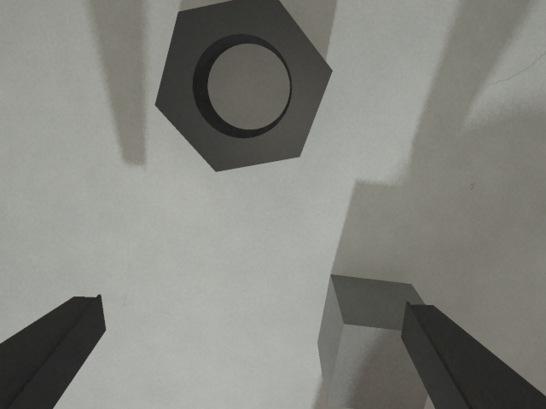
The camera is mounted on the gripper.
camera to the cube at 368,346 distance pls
10.4 centimetres

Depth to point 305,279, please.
12.9 centimetres

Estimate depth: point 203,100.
10.2 centimetres

